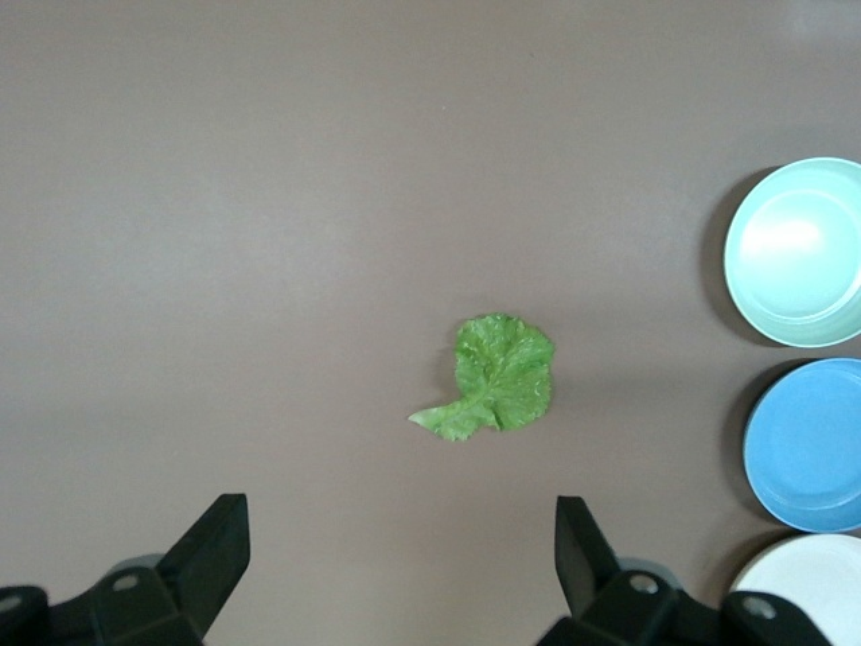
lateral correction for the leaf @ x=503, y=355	right: 8.4 cm
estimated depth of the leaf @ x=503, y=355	56.5 cm
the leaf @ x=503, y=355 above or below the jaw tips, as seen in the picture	above
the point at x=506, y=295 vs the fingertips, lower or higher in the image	higher
